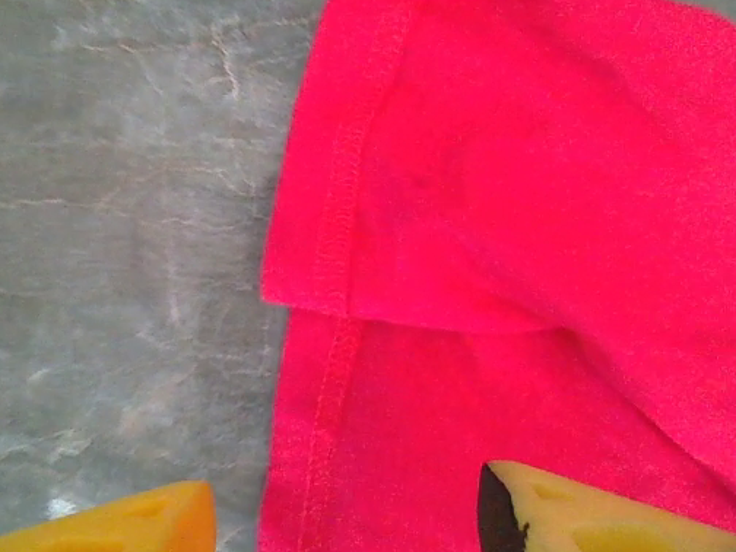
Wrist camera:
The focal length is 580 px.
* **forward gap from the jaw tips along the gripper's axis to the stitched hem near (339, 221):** 0.08 metres
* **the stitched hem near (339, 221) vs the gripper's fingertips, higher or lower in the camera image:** higher
